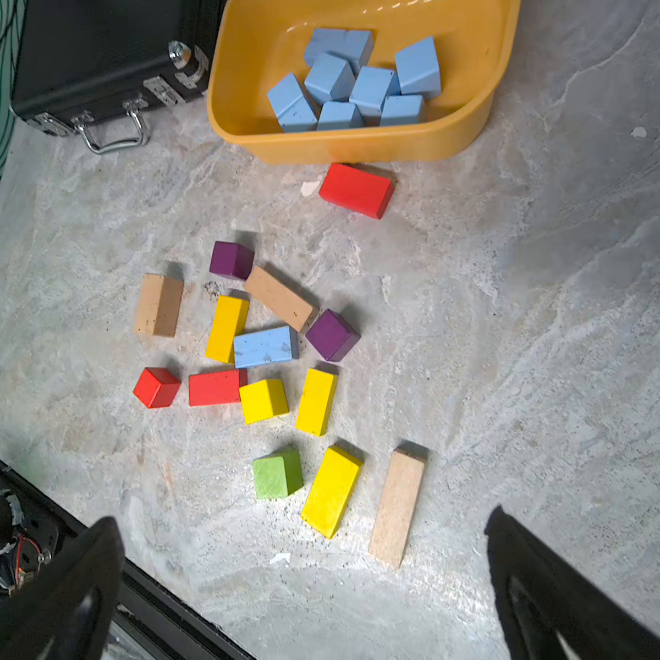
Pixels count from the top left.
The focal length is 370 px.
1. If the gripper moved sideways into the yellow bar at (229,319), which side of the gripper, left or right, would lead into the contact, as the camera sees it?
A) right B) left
B
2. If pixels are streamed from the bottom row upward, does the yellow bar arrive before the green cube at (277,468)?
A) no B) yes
A
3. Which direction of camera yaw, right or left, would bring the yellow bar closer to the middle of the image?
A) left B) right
A
